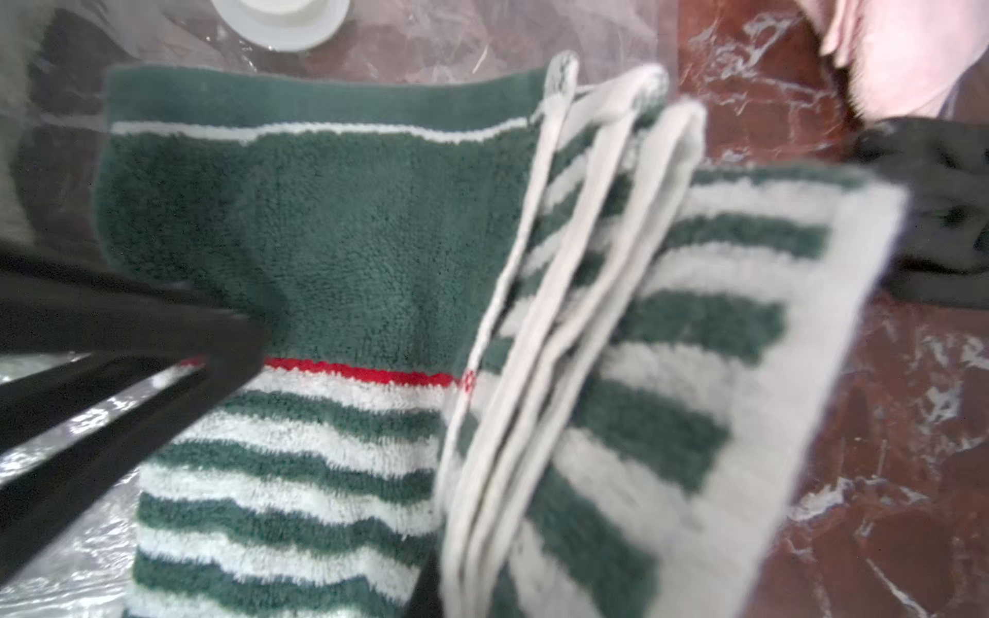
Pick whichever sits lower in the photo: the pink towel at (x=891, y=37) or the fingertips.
the fingertips

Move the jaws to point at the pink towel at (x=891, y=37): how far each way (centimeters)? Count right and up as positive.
[19.6, 12.4]

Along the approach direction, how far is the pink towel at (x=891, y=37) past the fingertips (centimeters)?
14.6

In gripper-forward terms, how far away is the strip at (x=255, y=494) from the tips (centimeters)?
1.1

